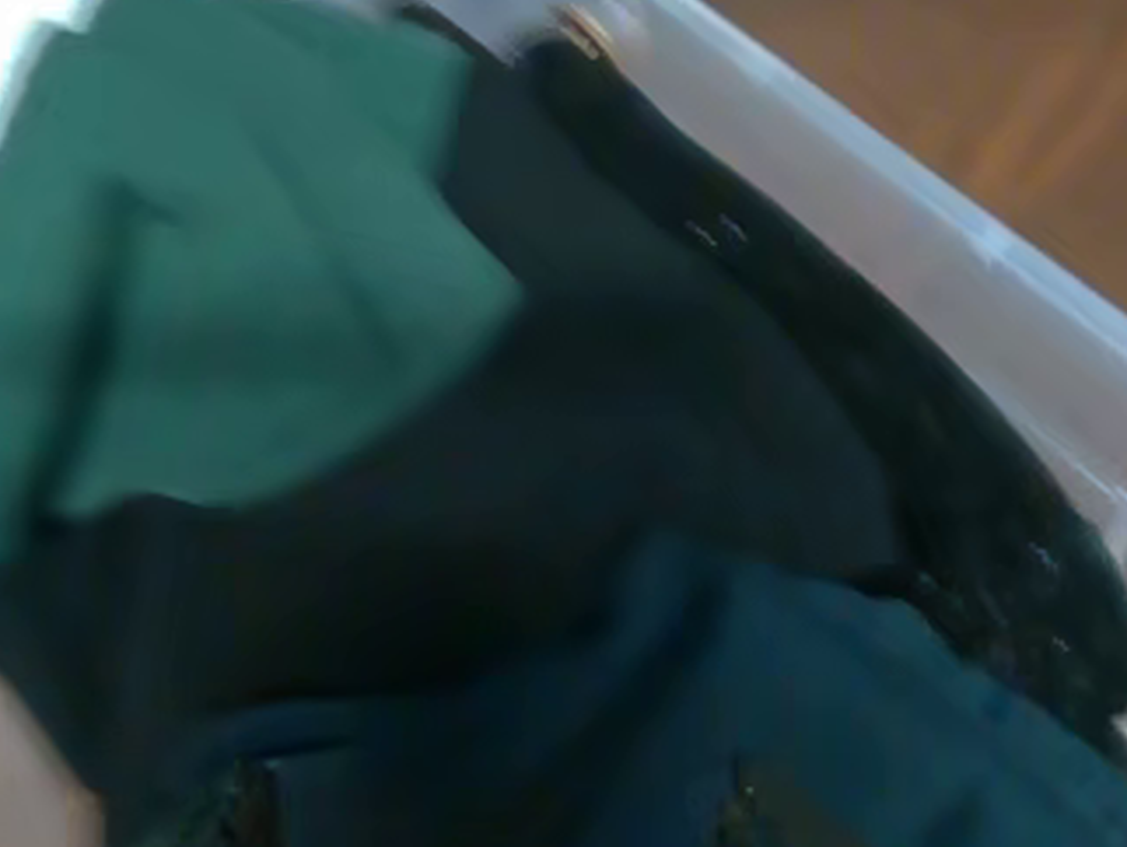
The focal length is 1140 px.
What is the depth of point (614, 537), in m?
0.239
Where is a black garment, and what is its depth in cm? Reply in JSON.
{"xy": [1013, 586], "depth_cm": 23.6}
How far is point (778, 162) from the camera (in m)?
0.305
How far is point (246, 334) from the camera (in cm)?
26.2
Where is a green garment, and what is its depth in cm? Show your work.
Position in the image: (204, 292)
Edges: (74, 33), (199, 503)
Size in pixels = sqrt((199 - 74)^2 + (503 - 33)^2) = 486 px
Physical size: about 11.5 cm
Distance from the camera = focal length * physical size / size in pixels = 1140 * 11.5 / 486 = 27.0 cm
